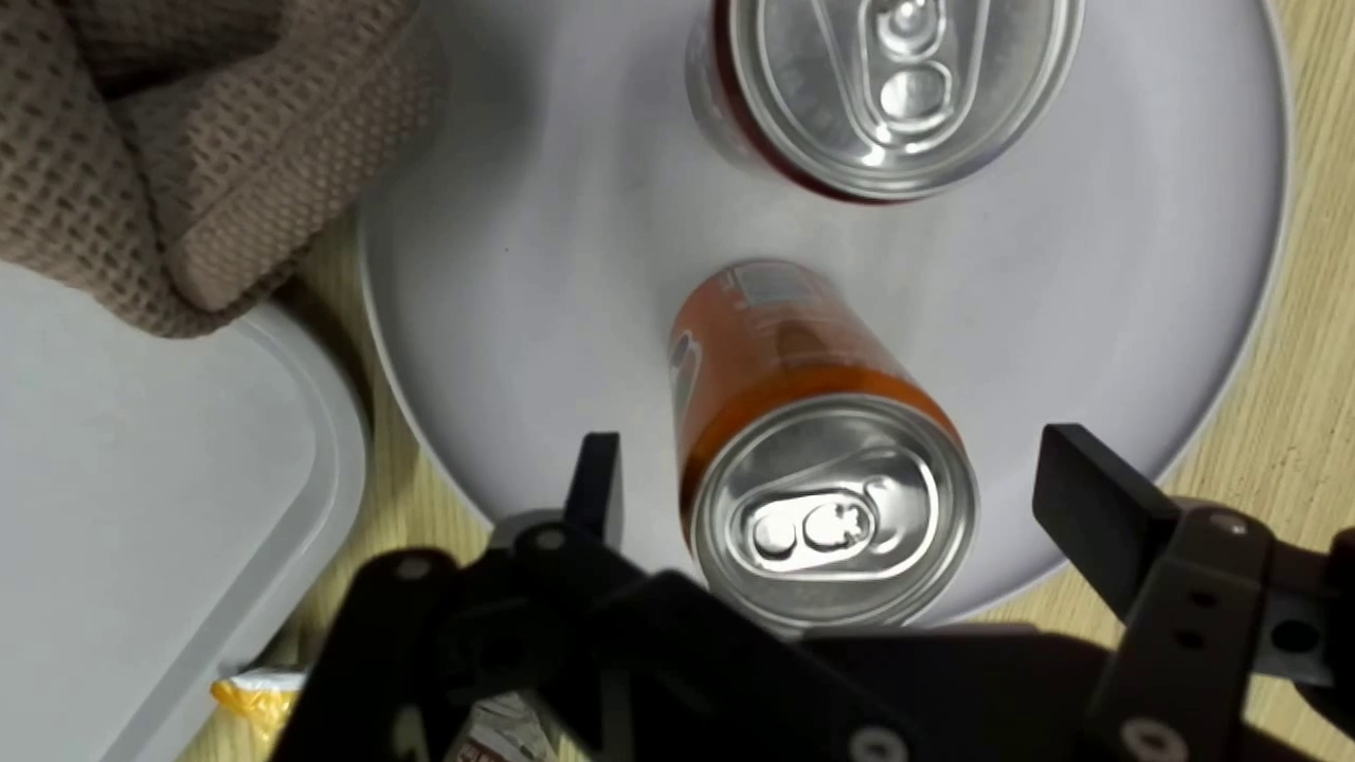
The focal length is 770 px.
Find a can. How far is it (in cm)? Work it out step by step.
Location: (826, 483)
Opposite edges: (679, 457), (955, 430)
Size in pixels = sqrt((955 - 679)**2 + (457 - 430)**2) = 277 px
Real size ~ 5.1 cm
Distance from the camera = focal length * real size / size in pixels = 770 * 5.1 / 277 = 14.2 cm
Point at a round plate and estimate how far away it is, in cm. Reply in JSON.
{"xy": [1061, 287], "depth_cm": 23.9}
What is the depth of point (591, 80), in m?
0.213
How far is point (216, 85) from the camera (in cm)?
16.6
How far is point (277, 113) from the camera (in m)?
0.166
